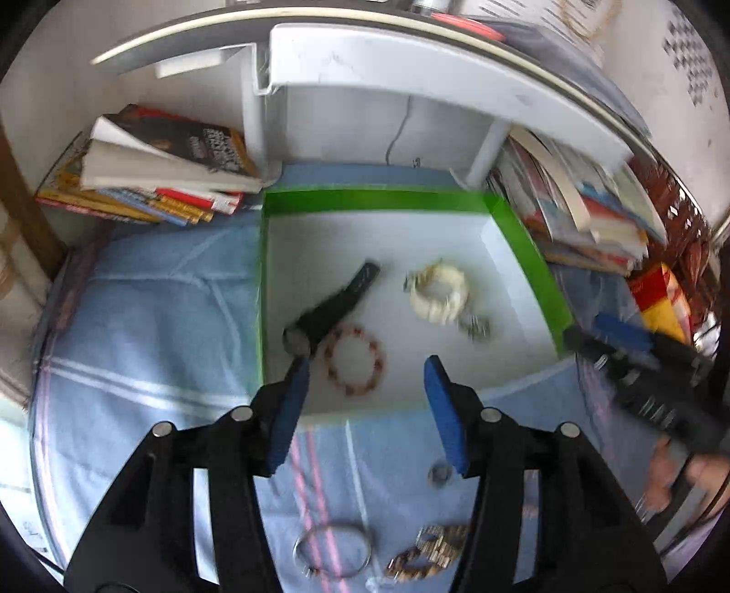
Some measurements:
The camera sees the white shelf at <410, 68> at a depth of 9.0 cm.
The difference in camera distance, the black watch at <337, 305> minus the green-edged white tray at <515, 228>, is -4.5 cm.
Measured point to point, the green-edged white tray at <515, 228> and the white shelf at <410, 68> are 25.2 cm apart.
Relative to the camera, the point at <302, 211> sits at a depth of 27.0 cm.
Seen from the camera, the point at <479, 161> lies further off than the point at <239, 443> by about 33.0 cm.
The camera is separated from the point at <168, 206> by 25.7 cm.
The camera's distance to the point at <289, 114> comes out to 34.7 cm.
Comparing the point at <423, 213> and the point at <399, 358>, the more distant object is the point at <423, 213>.
